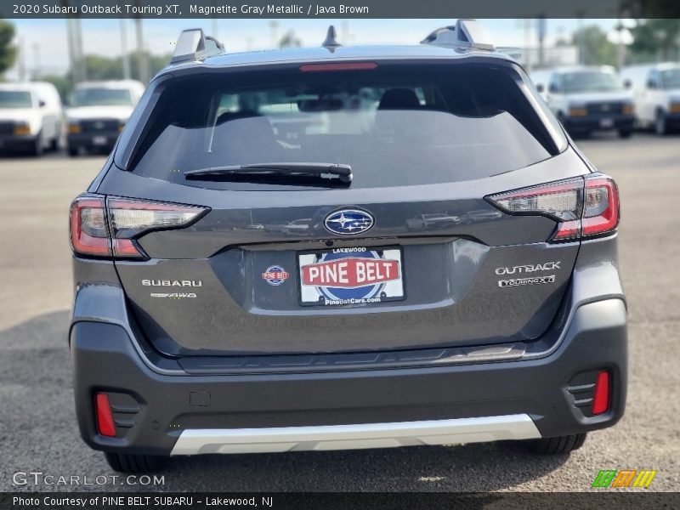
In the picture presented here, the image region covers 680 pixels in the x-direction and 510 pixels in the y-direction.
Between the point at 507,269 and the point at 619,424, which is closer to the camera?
the point at 507,269

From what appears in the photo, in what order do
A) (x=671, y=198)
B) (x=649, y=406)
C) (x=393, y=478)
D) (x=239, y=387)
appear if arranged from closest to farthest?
(x=239, y=387), (x=393, y=478), (x=649, y=406), (x=671, y=198)

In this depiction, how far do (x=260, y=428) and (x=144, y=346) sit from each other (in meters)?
0.50

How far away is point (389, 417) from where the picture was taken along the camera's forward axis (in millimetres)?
3234

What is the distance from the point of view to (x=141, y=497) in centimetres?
381

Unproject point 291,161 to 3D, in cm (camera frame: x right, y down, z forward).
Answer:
(-17, -33, 330)

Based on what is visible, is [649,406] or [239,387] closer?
[239,387]

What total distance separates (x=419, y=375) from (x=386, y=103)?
3.58ft

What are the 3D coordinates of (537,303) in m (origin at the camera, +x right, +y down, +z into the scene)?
(0.70, 0.17, 3.31)

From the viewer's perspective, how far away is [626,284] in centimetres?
776

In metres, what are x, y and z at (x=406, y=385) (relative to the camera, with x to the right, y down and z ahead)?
(0.23, 0.44, 3.20)

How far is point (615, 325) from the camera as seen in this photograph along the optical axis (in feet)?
11.0

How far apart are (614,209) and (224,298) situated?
1444 millimetres

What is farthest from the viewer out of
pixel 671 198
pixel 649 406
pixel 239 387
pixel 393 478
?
pixel 671 198

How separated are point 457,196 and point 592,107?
916 inches

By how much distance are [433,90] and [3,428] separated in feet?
8.81

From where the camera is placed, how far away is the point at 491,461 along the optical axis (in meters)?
4.09

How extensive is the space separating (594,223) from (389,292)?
784mm

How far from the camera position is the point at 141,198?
10.7 feet

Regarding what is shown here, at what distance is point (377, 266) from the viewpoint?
10.6 feet

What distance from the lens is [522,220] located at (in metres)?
3.25

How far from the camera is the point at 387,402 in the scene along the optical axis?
3209mm

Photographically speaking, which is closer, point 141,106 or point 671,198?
point 141,106
